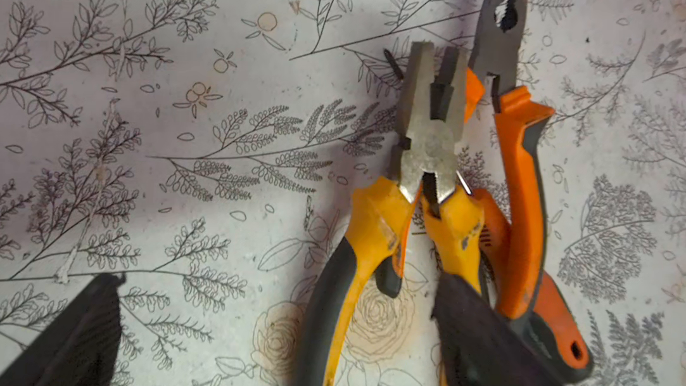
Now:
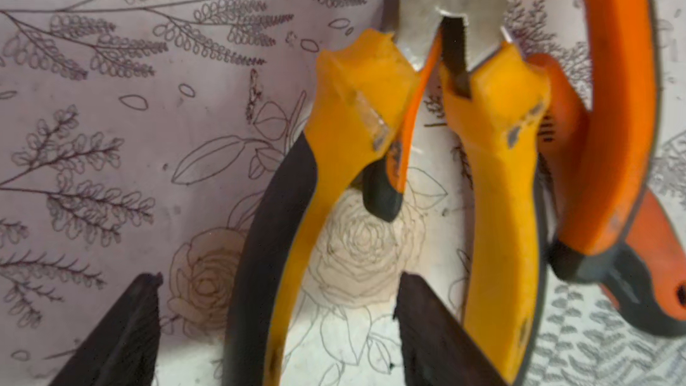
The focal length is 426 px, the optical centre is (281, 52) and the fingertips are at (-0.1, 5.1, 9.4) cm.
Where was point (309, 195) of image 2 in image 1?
[352, 275]
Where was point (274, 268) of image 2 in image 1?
[330, 323]
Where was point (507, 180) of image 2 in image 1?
[463, 270]
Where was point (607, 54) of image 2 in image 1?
[515, 193]
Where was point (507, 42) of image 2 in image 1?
[460, 184]
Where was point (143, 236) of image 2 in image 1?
[238, 306]
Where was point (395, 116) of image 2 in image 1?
[399, 230]
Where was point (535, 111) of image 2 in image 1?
[476, 228]
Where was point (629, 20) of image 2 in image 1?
[526, 175]
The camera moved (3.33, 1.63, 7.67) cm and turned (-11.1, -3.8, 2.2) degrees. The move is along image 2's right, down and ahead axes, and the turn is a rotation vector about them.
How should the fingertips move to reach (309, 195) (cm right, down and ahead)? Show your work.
Match in image 1: (352, 275)
Lens distortion: small
Corrected for the turn = (352, 275) rotated by (11.1, 3.8, -2.2) degrees = (381, 177)
Shift in x = 381 - 309 = 72 px
Pixels from centre = 381 - 281 = 100 px
Depth = (focal length * move right - pixels from centre * move ahead) / shift = (426 * 3.33 - 100 * 7.67) / 72 = (1418.58 - 767) / 72 = 651.58 / 72 = 9.0 cm
Right of the camera ≈ 0.6 cm
Down from the camera ≈ 2.8 cm
Offset = (right, down, depth) - fingertips = (0.6, 2.8, 9.0) - (-0.1, 5.1, 9.4) = (0.7, -2.3, -0.4) cm
Between the fingers? no
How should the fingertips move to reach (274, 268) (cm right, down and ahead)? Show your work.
Match in image 1: (330, 323)
Lens distortion: small
Corrected for the turn = (330, 323) rotated by (11.1, 3.8, -2.2) degrees = (361, 218)
Shift in x = 361 - 274 = 87 px
Pixels from centre = 361 - 281 = 80 px
Depth = (focal length * move right - pixels from centre * move ahead) / shift = (426 * 3.33 - 80 * 7.67) / 87 = (1418.58 - 613.6) / 87 = 804.98 / 87 = 9.3 cm
Right of the camera ≈ -0.1 cm
Down from the camera ≈ 4.4 cm
Offset = (right, down, depth) - fingertips = (-0.1, 4.4, 9.3) - (-0.1, 5.1, 9.4) = (0.0, -0.7, -0.1) cm
Between the fingers? yes
